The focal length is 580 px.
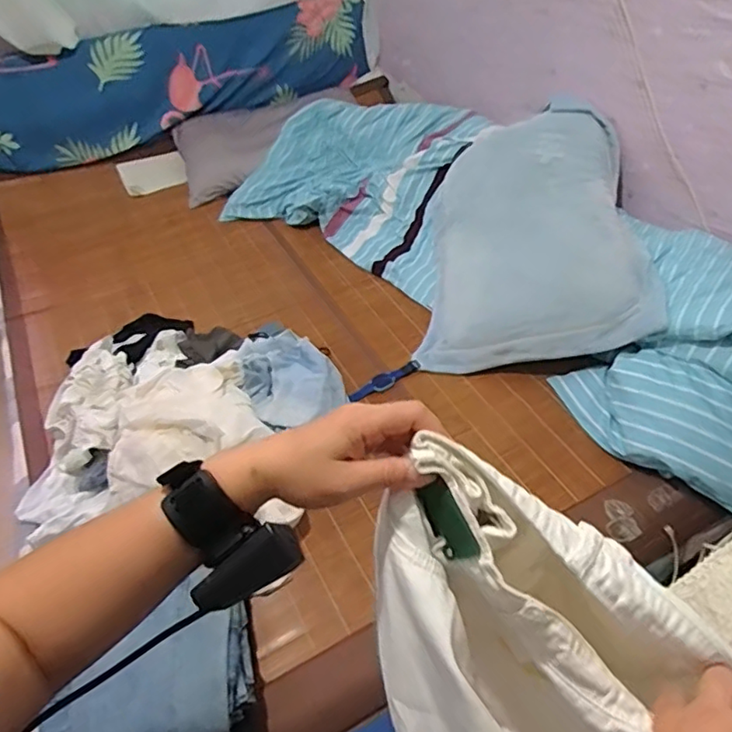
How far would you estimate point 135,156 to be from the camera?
1885 millimetres

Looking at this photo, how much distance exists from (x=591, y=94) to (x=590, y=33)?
0.13m

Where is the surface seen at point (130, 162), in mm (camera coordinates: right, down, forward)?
(-760, -657, 1886)

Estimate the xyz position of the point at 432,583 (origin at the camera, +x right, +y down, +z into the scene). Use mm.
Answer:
(42, 137, 368)

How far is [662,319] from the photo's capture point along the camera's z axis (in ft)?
3.58

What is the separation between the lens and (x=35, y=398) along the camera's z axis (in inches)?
48.44

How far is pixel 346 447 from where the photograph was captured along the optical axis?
0.36 meters

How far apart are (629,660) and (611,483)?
661 millimetres

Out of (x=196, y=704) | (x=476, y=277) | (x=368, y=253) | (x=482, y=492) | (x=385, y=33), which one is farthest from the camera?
(x=385, y=33)

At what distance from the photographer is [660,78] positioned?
1214mm

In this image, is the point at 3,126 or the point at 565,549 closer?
the point at 565,549

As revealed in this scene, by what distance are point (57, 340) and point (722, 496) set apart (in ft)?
4.59

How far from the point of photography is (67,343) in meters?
1.36

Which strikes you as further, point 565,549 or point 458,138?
point 458,138

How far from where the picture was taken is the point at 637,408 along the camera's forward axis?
43.12 inches

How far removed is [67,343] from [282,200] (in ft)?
2.35

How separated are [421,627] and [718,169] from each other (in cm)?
121.0

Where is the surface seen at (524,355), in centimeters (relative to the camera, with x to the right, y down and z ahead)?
(33.0, -2.2, 121.8)

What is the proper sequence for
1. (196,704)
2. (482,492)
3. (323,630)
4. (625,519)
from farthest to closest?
1. (625,519)
2. (323,630)
3. (196,704)
4. (482,492)

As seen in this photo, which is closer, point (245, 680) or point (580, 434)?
point (245, 680)

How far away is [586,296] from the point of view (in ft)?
3.85

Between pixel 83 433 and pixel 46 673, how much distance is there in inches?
31.25

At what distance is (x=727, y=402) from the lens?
1.02 metres
